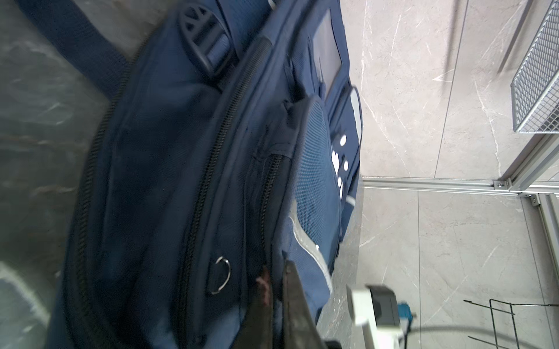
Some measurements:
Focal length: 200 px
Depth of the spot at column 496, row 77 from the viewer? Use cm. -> 35.5 cm
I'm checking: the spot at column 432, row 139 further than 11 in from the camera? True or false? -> true
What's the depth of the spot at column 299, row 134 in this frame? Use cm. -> 11.9 cm
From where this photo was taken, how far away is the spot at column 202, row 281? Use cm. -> 8.5 cm
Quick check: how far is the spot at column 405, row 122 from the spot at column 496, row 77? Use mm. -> 169 mm
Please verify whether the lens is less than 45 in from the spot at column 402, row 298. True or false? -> true
